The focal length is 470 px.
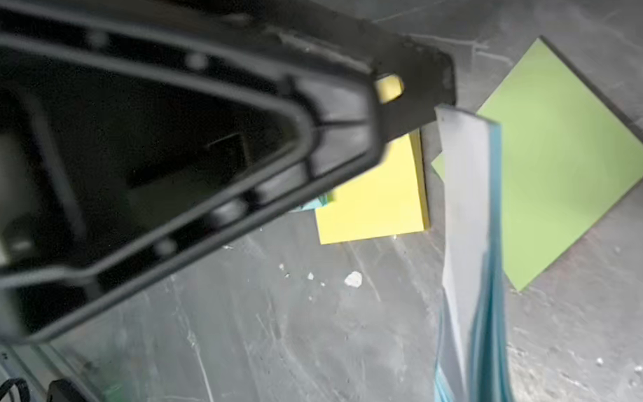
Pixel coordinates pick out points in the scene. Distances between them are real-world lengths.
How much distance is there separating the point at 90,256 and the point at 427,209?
0.533 feet

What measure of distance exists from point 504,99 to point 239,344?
0.243 meters

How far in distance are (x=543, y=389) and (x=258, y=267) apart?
0.673ft

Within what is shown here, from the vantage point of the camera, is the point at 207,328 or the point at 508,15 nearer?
the point at 508,15

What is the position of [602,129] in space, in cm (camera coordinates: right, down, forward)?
(11.4, -2.7, 17.0)

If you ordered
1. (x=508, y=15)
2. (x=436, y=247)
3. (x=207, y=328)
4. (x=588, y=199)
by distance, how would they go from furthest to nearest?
(x=207, y=328) > (x=436, y=247) > (x=508, y=15) > (x=588, y=199)

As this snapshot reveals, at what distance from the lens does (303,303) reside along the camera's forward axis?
12.10 inches

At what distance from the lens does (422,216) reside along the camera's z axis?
235mm

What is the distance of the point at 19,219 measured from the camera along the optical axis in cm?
10.2

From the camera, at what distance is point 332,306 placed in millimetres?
289

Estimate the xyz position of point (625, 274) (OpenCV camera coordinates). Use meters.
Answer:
(0.119, 0.028, 0.164)

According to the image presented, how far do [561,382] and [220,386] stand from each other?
0.833 feet

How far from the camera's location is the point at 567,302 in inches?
7.15

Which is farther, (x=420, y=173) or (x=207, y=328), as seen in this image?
(x=207, y=328)

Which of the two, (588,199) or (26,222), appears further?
(588,199)

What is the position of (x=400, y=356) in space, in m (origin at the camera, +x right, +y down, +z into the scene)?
(0.043, 0.076, 0.250)

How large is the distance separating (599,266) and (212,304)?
28.2 cm

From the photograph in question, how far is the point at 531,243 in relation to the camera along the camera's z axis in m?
0.193

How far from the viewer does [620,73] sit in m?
0.165

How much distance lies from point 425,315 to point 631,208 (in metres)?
0.114

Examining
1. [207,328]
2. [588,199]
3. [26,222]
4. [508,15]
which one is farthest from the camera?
[207,328]

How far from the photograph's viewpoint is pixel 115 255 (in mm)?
106

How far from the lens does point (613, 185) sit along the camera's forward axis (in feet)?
0.546
